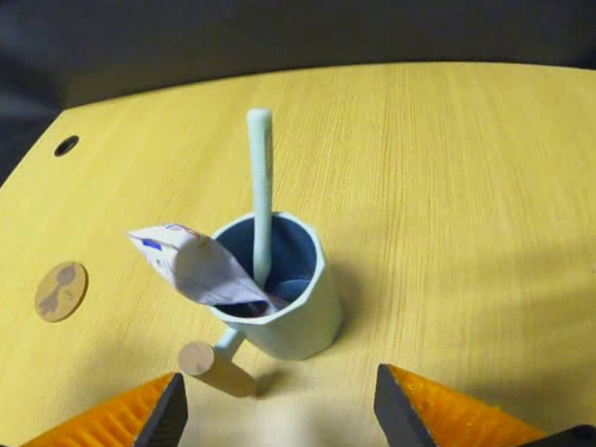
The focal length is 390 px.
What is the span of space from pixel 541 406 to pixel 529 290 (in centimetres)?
10.5

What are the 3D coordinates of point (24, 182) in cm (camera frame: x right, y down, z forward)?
(-49.4, -8.2, 55.1)

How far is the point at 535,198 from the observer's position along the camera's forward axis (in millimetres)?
302

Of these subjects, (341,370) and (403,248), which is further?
(403,248)

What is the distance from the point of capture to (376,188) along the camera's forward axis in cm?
35.9

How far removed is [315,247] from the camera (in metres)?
0.22

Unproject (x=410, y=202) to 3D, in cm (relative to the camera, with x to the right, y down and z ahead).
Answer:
(10.5, -2.1, 33.9)

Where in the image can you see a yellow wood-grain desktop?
[525,254]

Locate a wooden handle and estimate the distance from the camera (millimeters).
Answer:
[214, 363], 183 millimeters

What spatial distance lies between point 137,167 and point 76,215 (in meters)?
0.12

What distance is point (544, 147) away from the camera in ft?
1.09

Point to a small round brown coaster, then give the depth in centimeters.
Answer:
(60, 291), 36.1 centimeters

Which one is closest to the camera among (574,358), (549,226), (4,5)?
(574,358)

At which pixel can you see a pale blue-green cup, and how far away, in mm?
(295,313), 196 mm

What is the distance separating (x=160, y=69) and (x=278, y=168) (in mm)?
322

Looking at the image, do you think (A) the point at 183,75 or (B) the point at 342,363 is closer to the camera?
(B) the point at 342,363

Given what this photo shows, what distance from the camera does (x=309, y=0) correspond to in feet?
1.31

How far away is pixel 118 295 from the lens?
1.144 ft

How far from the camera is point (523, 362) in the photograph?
0.738ft

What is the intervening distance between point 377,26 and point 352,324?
1.339 feet

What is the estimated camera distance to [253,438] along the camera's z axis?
0.781ft
